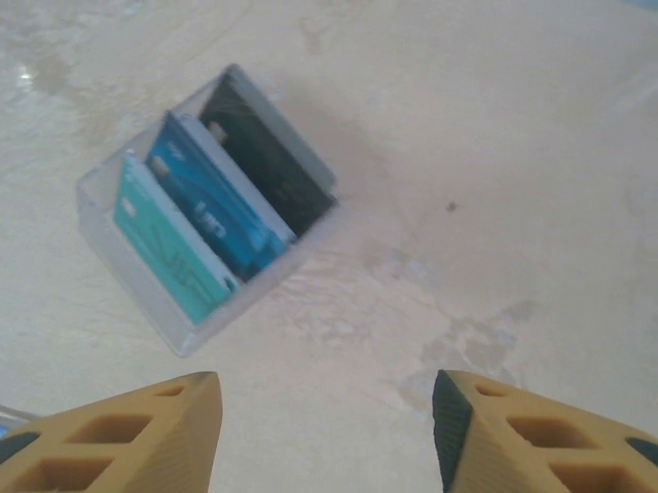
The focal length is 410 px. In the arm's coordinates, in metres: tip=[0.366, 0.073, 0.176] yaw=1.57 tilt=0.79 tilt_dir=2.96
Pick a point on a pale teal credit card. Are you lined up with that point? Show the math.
Pale teal credit card: at (195, 276)
Where the gripper would land, going straight down: (283, 378)
Offset right in the picture ≈ -0.050 m
Offset up in the picture ≈ 0.051 m
Picture right, in the arm's axes = (cos(yaw), sin(yaw)) = (cos(1.57), sin(1.57)) = (0.001, 1.000)
Picture up, in the arm's axes = (-sin(yaw), cos(yaw)) = (-1.000, 0.001)
Move = offset right · picture right + offset up · picture up = -0.050 · (0.001, 1.000) + 0.051 · (-1.000, 0.001) = (-0.051, -0.050) m
New position = tip + move = (0.366, 0.073) + (-0.051, -0.050) = (0.315, 0.023) m
Distance to move = √((-0.051)² + (-0.050)²) = 0.071 m
Lined up (within 0.02 m)? 0.071 ≥ 0.02, so no
